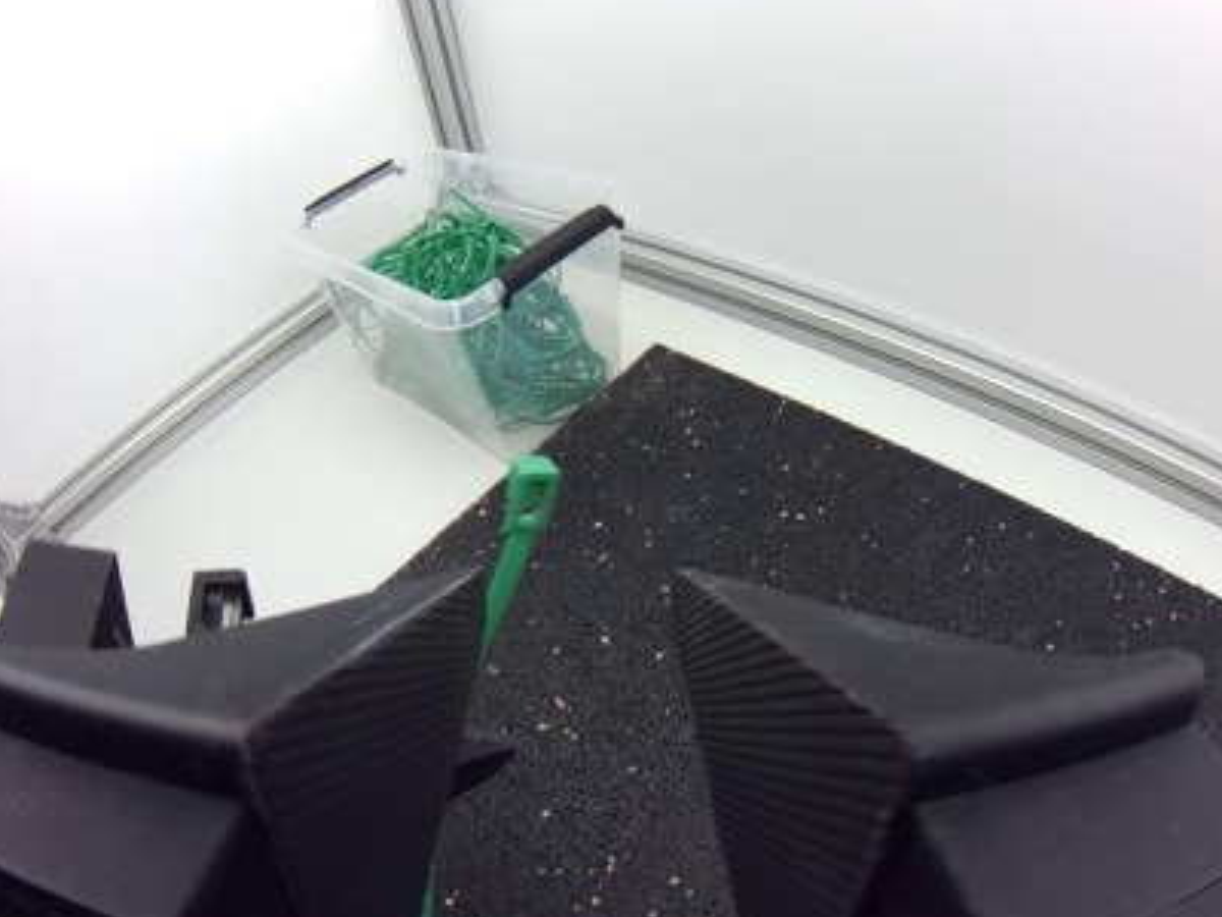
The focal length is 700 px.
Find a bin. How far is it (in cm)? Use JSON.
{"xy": [499, 356], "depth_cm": 49.2}
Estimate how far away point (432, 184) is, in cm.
68.2
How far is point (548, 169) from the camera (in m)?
0.555
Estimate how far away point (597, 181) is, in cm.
52.4
